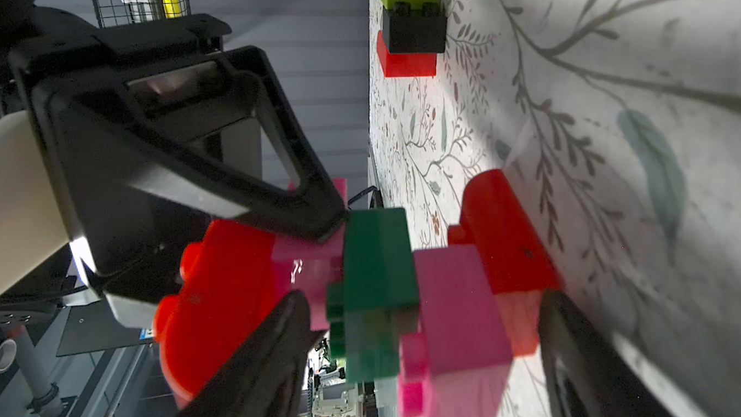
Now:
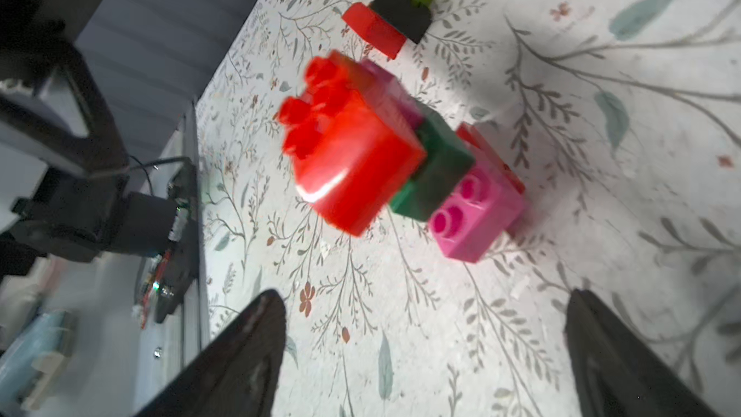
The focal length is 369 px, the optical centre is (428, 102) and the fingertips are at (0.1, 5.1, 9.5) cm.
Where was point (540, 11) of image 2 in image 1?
out of view
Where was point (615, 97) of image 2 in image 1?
[650, 123]
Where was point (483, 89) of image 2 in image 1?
[499, 111]
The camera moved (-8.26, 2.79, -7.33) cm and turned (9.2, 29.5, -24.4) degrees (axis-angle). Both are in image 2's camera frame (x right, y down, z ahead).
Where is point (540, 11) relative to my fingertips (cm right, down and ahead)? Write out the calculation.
Match in image 1: out of view, so can't triangulate
Depth ~ 20.0 cm
Right of the camera ~ 6.1 cm
Down from the camera ~ -4.6 cm
From the fingertips = (right, down, depth) - fingertips = (6.1, -4.6, 20.0) - (0.1, 5.1, 9.5) = (6.0, -9.7, 10.5) cm
Is that point where the fingertips would close? no
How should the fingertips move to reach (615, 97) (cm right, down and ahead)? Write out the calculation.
Match in image 1: (650, 123)
Lens distortion: small
With the camera's turn undone = (650, 123) rotated by (-9.2, -29.5, 24.4) degrees = (410, 220)
Disparity in x = 410 - 615 = -205 px
Pixels from centre = 410 - 428 = -18 px
Depth = (focal length * move right - pixels from centre * move ahead) / disparity = (369 * (-8.26) - (-18) * (-7.33)) / (-205) = (-3047.94 - 131.94) / (-205) = -3179.88 / (-205) = 15.5 cm
Right of the camera = (x - centre x) * depth / focal length = (615 - 428) * 15.5 / 369 = 7.9 cm
Down from the camera = (y - centre y) * depth / focal length = (97 - 102) * 15.5 / 369 = -0.2 cm
From the fingertips = (right, down, depth) - fingertips = (7.9, -0.2, 15.5) - (0.1, 5.1, 9.5) = (7.8, -5.3, 6.0) cm
Is that point where the fingertips would close? no
